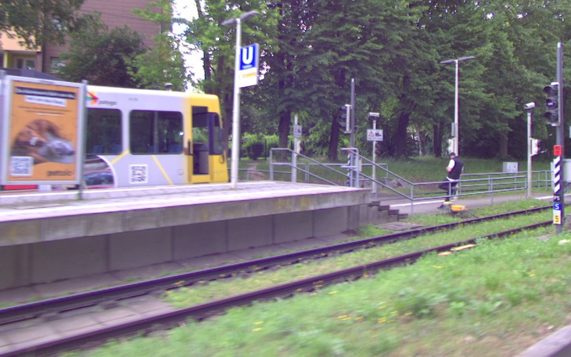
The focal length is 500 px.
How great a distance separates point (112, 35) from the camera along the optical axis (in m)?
28.8

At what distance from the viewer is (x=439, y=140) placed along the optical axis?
41.6 m

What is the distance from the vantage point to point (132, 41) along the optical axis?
29271 mm

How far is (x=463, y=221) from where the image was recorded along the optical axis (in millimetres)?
12797

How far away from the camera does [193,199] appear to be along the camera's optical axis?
8842 millimetres

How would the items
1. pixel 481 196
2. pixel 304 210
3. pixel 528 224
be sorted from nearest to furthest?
pixel 304 210 → pixel 528 224 → pixel 481 196

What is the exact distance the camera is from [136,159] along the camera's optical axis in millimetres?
12820

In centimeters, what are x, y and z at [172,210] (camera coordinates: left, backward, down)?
(190, -844, 51)

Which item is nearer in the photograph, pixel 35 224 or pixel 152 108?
pixel 35 224

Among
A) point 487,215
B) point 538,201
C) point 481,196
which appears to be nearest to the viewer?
point 487,215

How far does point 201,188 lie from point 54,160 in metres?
3.25

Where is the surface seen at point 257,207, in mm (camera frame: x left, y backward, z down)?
(540, -9632, 525)

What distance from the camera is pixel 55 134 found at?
30.2ft

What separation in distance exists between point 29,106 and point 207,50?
1125cm

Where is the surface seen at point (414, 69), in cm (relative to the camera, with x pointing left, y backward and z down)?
(-759, -2886, -615)

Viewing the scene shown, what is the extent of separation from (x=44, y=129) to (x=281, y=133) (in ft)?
60.7

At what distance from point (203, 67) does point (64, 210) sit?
1673 centimetres

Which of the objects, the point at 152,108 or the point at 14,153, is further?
the point at 152,108

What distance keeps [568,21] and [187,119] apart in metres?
31.5

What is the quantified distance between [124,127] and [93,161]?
3.55ft

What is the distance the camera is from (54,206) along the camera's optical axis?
26.3ft

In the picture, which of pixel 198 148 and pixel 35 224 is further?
pixel 198 148

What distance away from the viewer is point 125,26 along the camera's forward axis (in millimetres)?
28676
